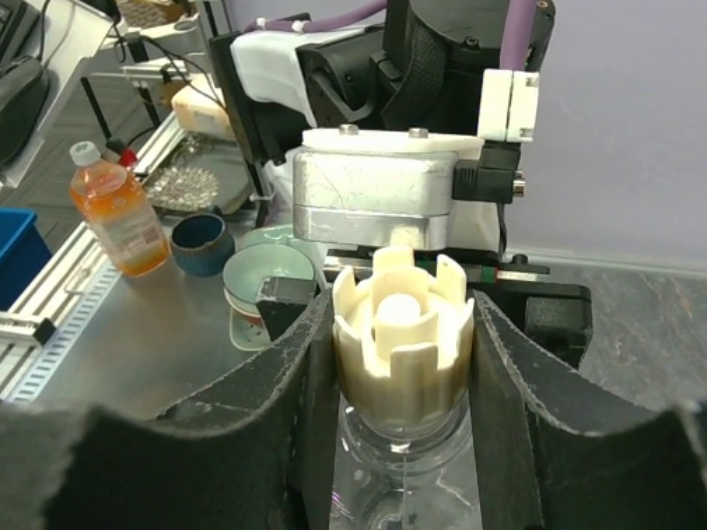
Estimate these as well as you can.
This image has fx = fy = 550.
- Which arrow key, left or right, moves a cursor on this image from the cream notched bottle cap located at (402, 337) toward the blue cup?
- left
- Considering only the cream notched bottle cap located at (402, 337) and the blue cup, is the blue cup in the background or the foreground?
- the background
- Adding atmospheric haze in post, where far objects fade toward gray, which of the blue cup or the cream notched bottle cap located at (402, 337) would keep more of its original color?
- the cream notched bottle cap
